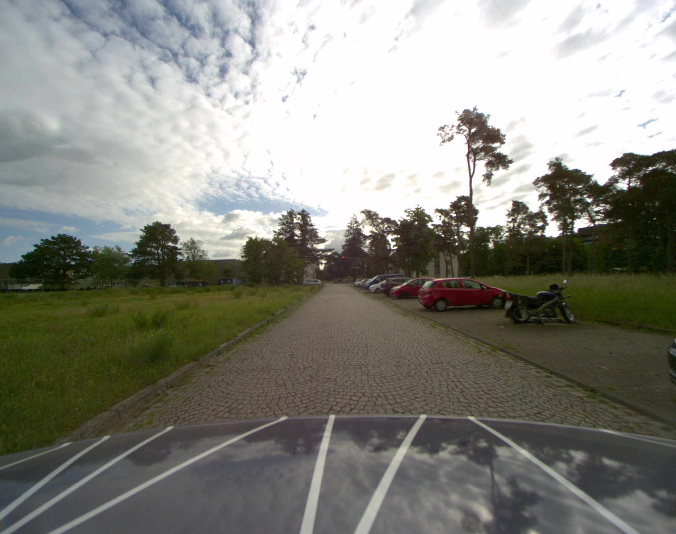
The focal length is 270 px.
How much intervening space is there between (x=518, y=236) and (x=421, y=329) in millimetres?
86129

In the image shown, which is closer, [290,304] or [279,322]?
[279,322]

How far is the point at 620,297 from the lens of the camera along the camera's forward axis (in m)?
8.12

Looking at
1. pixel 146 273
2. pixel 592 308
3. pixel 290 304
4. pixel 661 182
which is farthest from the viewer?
pixel 146 273

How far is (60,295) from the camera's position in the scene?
24.8 metres

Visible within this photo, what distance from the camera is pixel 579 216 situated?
49.3 meters

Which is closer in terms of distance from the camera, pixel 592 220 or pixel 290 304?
pixel 290 304

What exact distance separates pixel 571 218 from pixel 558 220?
5.44 metres

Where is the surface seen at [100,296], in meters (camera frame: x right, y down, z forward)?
(-24.47, 3.03, 27.23)

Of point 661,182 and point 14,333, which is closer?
point 14,333

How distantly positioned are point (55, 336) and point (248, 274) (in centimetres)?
4496

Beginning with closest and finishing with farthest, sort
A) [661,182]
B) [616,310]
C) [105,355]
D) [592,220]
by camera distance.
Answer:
[105,355]
[616,310]
[661,182]
[592,220]

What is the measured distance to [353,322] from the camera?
9.93 metres

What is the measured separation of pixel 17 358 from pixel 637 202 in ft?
213

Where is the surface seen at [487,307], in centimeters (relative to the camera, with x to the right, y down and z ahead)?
(654, 180, 1191)

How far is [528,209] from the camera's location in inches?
2871

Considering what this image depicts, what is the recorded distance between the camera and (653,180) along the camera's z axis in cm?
4377

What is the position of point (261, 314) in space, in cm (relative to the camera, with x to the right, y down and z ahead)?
(-329, 206, 1150)

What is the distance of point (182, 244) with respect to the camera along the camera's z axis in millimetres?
75576

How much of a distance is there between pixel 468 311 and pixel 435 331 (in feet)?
17.3

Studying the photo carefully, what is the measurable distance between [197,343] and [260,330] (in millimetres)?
3186

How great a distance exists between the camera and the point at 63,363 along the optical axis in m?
4.65

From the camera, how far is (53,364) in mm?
4172
